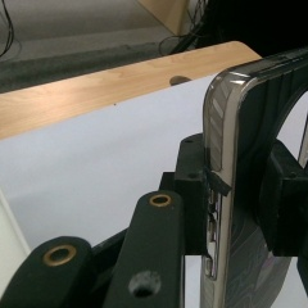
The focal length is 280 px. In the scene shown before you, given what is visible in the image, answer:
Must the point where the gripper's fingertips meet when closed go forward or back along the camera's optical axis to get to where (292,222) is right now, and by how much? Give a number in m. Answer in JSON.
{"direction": "back", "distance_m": 0.034}

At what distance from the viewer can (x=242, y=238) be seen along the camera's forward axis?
90mm

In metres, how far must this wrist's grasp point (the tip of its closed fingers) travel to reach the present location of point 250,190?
0.03

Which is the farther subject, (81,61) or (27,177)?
(81,61)

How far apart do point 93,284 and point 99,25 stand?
2007 mm

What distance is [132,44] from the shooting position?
1767 mm

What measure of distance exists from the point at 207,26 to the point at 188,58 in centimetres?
109.6

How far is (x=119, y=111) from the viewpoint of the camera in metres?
0.41

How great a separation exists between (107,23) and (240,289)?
2009 millimetres

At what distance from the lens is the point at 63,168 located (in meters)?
0.34

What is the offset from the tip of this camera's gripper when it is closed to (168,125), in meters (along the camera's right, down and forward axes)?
(-0.006, -0.049, 0.299)

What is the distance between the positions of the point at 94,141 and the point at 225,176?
0.31 meters

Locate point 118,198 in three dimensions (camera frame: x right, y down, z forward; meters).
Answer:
(-0.038, 0.050, 0.325)

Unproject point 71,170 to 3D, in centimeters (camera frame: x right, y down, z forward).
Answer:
(-9.4, 1.9, 34.1)

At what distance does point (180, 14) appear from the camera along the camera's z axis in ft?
6.07

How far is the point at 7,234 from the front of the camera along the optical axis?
0.28m

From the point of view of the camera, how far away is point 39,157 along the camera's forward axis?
1.141ft

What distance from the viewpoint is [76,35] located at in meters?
1.74

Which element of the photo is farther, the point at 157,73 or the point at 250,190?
the point at 157,73

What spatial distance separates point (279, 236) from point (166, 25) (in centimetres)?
214.8

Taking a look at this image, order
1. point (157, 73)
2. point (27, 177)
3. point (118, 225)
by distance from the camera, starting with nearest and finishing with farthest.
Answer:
point (118, 225) < point (27, 177) < point (157, 73)

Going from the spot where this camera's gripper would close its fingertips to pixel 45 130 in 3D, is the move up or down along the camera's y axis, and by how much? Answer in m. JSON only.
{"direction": "up", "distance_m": 0.036}

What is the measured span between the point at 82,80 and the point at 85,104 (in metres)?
0.06

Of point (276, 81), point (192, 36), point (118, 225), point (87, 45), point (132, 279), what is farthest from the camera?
point (87, 45)

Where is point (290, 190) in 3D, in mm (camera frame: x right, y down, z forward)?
(38, 10, 72)

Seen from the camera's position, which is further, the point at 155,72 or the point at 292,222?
the point at 155,72

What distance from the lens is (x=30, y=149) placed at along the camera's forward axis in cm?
35.2
